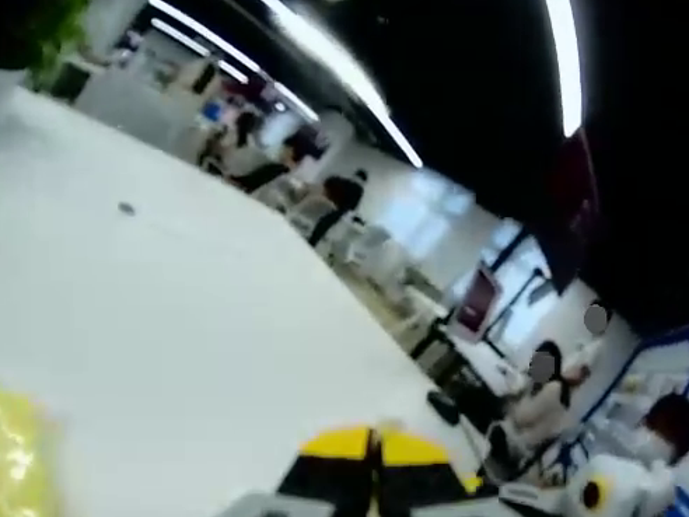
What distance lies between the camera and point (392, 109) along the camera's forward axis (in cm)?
448.4

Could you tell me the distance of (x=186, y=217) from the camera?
54.9cm

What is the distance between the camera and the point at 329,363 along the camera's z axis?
0.451 meters

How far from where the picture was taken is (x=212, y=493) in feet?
0.485

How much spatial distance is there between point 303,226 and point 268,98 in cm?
156.0

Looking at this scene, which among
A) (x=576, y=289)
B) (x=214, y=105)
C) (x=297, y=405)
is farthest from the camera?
(x=214, y=105)

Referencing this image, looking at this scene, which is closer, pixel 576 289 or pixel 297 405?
pixel 297 405

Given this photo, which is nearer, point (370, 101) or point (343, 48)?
point (343, 48)

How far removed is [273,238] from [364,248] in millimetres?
2600

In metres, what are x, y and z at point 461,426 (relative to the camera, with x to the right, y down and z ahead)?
(0.254, 0.369, 0.534)

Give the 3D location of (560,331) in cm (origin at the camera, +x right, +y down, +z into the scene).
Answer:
(298.1, 94.1, 316.5)

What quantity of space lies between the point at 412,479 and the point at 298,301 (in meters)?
0.538

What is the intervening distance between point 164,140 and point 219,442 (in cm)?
104.9

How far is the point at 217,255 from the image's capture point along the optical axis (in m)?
0.511

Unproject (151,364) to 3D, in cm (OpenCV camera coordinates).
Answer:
(-18.3, 9.1, 21.7)

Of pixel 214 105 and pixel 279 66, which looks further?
pixel 279 66

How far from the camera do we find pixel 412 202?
198.28 inches

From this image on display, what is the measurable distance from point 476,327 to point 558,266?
36.6 cm

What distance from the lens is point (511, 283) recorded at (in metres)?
3.754

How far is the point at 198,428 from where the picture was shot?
0.196 meters

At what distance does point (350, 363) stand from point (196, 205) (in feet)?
1.695

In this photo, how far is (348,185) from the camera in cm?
342.5

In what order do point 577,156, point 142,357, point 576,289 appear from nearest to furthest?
point 142,357
point 577,156
point 576,289
